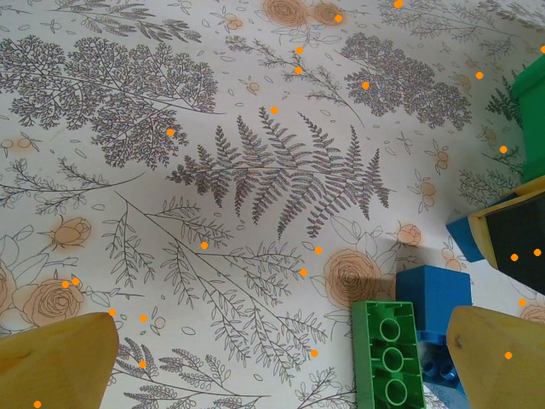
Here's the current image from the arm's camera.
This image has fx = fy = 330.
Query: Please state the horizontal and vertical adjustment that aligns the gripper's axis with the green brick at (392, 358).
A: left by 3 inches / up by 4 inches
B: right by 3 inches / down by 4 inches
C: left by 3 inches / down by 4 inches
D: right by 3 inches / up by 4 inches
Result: B
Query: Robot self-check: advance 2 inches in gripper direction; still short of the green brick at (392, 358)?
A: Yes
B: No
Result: A
